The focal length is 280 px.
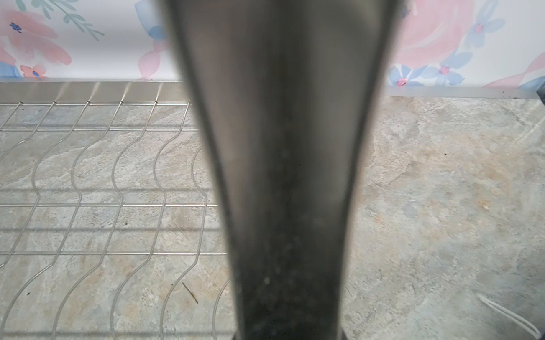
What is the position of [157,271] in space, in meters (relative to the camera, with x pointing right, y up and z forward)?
(-0.105, -0.088, 0.269)

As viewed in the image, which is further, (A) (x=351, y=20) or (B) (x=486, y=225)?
(B) (x=486, y=225)

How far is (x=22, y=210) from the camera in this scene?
1.020 ft

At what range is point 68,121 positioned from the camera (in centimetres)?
37.4

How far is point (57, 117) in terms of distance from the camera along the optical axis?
1.247 feet

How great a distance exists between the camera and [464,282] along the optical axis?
0.246 meters

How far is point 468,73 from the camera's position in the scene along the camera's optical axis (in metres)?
0.383

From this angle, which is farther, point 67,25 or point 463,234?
point 67,25

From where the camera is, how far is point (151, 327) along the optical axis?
0.245 metres

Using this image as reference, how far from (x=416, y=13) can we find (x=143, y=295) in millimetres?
412

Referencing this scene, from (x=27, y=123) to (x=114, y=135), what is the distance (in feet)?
0.389

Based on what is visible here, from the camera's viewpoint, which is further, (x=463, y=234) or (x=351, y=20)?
(x=463, y=234)

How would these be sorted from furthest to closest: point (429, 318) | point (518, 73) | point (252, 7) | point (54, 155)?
point (518, 73)
point (54, 155)
point (429, 318)
point (252, 7)

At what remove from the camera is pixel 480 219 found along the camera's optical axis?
27.6 centimetres

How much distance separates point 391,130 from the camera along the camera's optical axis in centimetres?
34.2

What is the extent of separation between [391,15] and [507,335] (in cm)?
29.1

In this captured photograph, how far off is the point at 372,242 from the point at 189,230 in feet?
0.595

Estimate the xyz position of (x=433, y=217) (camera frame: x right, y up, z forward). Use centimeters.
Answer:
(16.6, -4.6, 28.0)

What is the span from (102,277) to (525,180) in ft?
1.463

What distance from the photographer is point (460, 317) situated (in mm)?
232

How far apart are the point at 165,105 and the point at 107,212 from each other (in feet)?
0.480

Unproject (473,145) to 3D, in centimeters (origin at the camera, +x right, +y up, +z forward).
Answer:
(24.3, 2.8, 32.4)

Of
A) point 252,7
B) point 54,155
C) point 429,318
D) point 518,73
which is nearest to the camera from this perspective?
point 252,7
